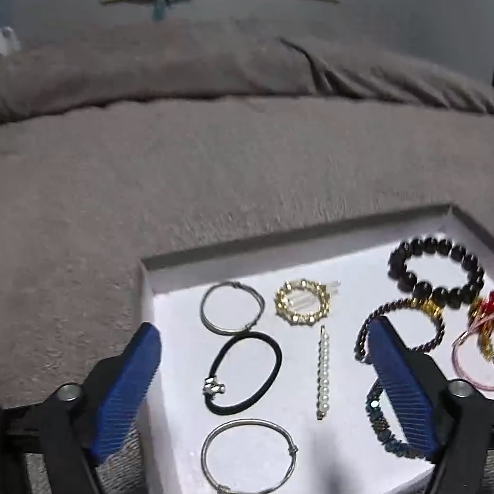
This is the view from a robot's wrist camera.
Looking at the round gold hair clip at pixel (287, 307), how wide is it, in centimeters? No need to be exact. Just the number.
4
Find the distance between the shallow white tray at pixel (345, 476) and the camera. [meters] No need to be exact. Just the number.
0.13
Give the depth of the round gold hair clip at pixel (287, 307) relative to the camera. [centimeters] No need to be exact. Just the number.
23
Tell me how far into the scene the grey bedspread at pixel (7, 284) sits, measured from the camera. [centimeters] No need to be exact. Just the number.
22
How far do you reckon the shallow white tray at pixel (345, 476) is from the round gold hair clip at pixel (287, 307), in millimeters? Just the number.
123
